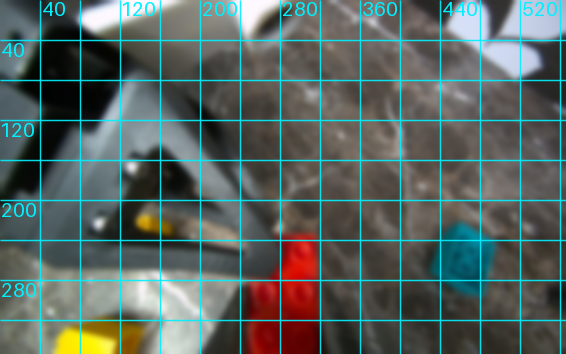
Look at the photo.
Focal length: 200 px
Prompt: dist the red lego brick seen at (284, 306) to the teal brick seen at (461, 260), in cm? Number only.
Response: 18.3

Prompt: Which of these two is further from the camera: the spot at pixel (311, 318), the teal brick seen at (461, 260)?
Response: teal brick seen at (461, 260)

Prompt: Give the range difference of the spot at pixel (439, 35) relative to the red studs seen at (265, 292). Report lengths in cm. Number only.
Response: 20.8

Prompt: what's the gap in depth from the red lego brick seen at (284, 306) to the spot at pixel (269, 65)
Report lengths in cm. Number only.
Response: 18.0

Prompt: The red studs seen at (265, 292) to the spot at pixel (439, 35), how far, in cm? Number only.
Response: 40.4

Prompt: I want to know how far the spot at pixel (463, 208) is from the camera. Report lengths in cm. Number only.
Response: 20.9

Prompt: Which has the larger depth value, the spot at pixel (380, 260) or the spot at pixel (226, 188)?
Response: spot at pixel (380, 260)

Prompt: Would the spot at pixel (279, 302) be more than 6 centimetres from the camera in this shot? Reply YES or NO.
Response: YES

